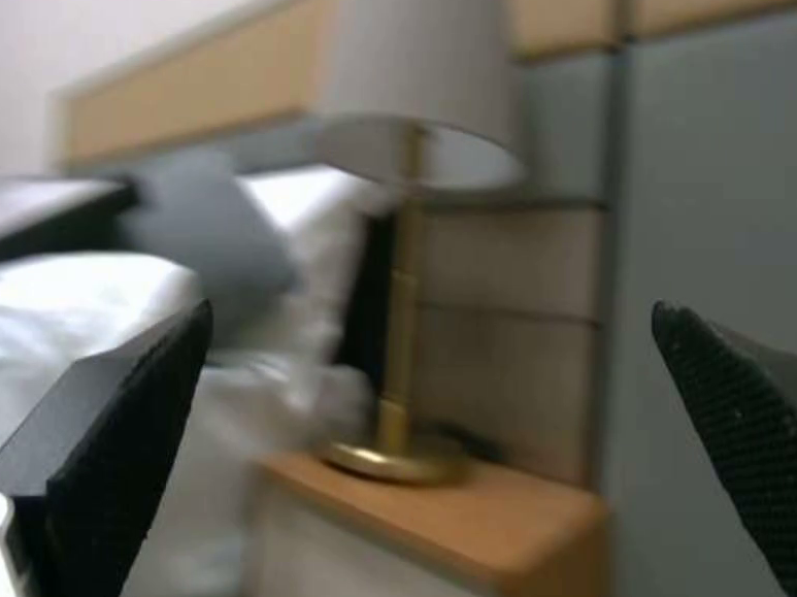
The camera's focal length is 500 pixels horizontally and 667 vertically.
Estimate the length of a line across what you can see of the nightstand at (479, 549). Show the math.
Real size ≈ 45.2 cm
Edge pixels: (252, 543), (607, 553)
Size in pixels = √((607 - 252)² + (553 - 543)²) = 355 px
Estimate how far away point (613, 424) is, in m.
0.65
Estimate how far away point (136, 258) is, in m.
0.49
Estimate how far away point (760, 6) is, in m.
0.55
